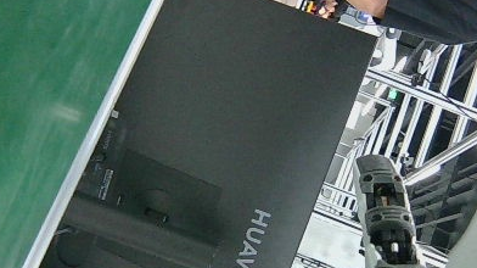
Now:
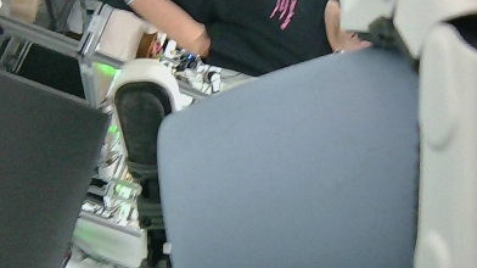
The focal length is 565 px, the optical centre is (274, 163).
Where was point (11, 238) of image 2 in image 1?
[274, 159]
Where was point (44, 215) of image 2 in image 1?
[308, 137]
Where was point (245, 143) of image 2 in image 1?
out of view
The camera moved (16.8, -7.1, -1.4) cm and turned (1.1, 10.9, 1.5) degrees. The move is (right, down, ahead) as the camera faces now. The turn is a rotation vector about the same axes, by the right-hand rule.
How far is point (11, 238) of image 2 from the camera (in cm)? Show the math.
Same point in image 1: (274, 159)
Lens distortion: small
With the camera's turn undone = (274, 159) rotated by (-1.1, -10.9, -1.5) degrees = (165, 171)
Parallax in x = 165 - 11 = 154 px
Pixels from centre = 165 - 274 = -109 px
Depth = (focal length · move right - pixels from centre · move ahead) / parallax = (565 · 16.8 - (-109) · (-1.4)) / 154 = (9492 - 152.6) / 154 = 9339.4 / 154 = 60.6 cm
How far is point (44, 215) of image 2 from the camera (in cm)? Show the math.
Same point in image 1: (308, 137)
Lens distortion: small
With the camera's turn undone = (308, 137) rotated by (-1.1, -10.9, -1.5) degrees = (200, 148)
Parallax in x = 200 - 44 = 156 px
Pixels from centre = 200 - 274 = -74 px
Depth = (focal length · move right - pixels from centre · move ahead) / parallax = (565 · 16.8 - (-74) · (-1.4)) / 156 = (9492 - 103.6) / 156 = 9388.4 / 156 = 60.2 cm
